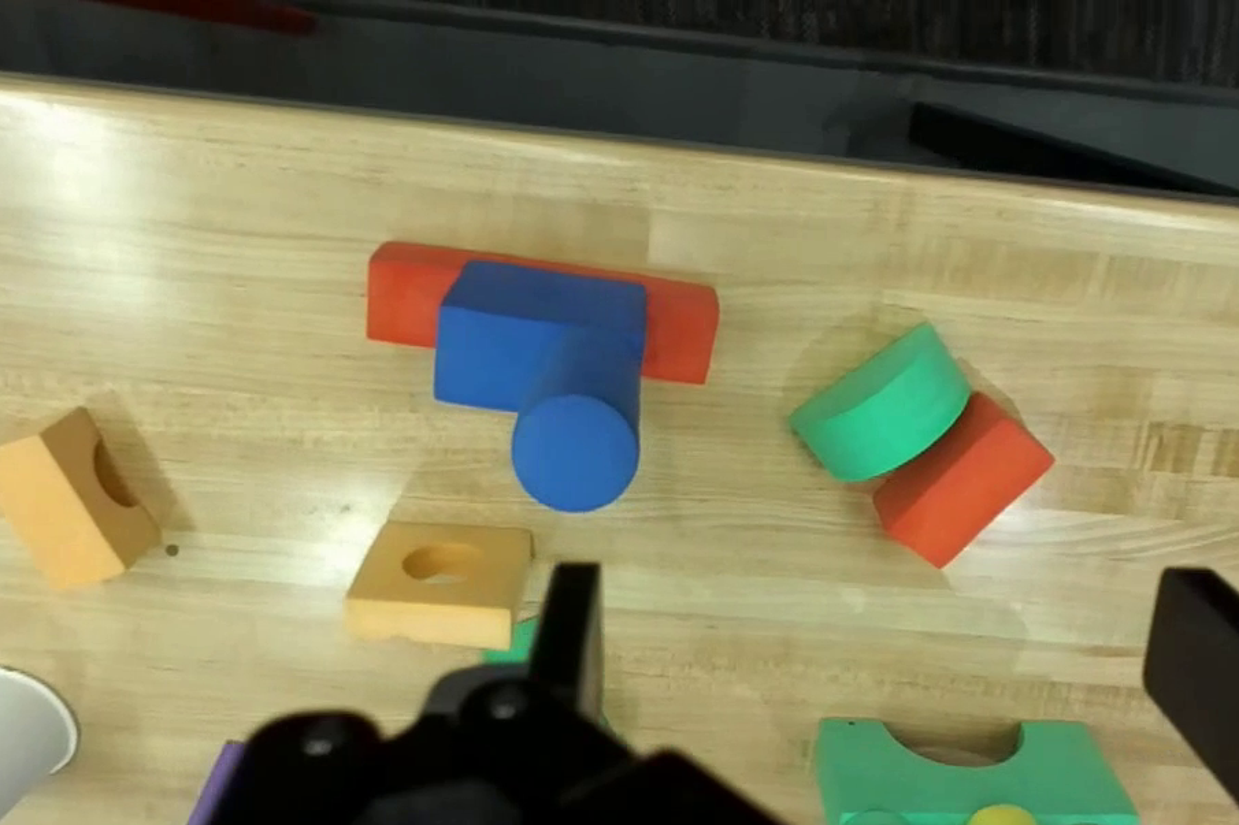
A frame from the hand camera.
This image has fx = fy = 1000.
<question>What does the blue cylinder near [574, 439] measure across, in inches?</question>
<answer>1.4 in</answer>
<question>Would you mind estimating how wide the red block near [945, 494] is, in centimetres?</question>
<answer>4.4 cm</answer>
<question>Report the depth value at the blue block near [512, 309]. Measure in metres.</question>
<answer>0.360 m</answer>
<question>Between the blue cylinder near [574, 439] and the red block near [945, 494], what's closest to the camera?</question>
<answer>the blue cylinder</answer>
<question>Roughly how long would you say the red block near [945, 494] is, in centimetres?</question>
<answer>7.6 cm</answer>
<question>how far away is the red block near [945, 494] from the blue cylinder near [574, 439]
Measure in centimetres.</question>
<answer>23.4 cm</answer>
